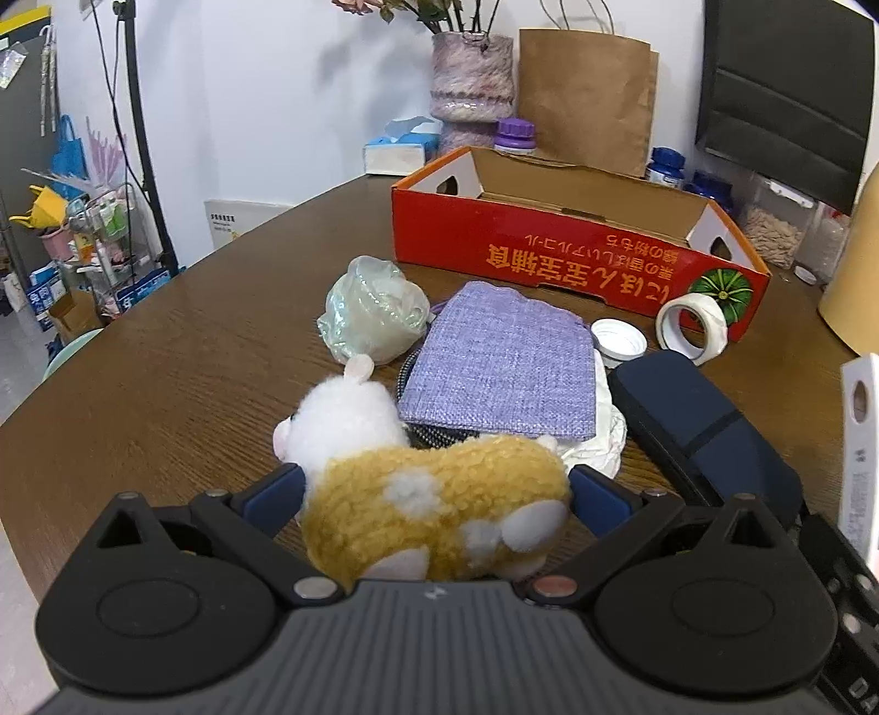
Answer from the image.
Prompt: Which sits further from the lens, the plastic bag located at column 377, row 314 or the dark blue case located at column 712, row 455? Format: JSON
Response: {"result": "plastic bag"}

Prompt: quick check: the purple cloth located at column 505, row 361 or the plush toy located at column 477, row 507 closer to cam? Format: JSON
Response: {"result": "plush toy"}

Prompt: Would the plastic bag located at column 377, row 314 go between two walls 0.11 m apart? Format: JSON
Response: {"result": true}

